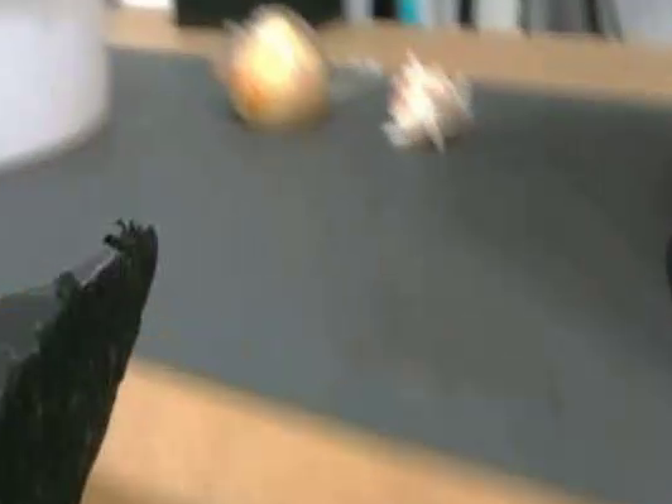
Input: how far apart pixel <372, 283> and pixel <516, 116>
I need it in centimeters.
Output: ~24.0 centimeters
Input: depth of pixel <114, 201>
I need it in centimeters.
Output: ~39.0 centimeters
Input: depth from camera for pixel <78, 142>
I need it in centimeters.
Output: ~47.6 centimeters
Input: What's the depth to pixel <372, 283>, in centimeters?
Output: ~30.0 centimeters
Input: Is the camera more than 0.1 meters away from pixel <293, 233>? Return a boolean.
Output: true
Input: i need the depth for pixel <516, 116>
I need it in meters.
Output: ~0.483 meters
